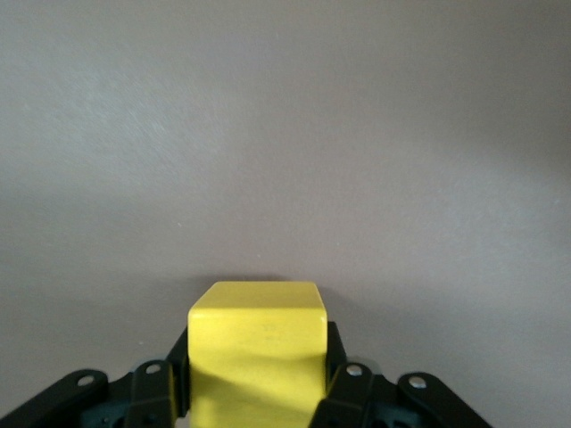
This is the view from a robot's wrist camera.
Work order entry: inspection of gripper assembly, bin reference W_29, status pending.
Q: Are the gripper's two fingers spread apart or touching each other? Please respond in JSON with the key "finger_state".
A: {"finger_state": "spread apart"}
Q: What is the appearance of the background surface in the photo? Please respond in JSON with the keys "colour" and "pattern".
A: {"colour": "grey", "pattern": "plain"}
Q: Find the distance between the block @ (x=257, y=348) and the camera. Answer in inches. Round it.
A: 5
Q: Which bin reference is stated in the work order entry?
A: Bin reference W_29
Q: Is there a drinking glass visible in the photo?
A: No, there is no drinking glass visible in the photo.
